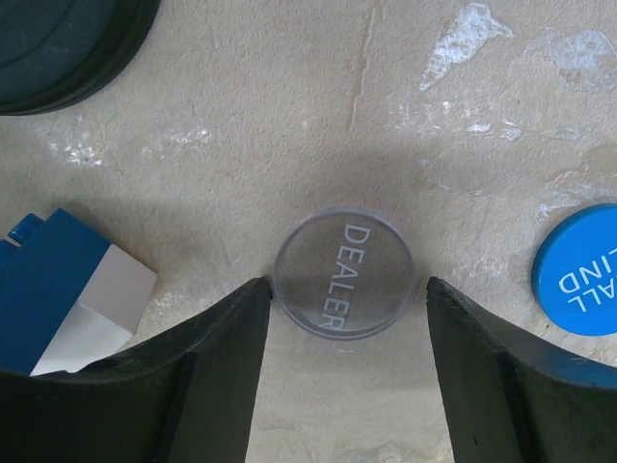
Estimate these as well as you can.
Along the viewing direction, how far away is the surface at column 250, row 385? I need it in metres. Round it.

0.12 metres.

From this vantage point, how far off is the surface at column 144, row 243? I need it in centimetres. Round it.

15 centimetres.

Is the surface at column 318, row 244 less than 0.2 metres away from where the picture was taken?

Yes.

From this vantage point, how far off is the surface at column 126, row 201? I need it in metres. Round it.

0.15 metres.

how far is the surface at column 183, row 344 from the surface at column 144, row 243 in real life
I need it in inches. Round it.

3 inches.

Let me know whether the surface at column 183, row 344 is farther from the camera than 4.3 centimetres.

Yes.

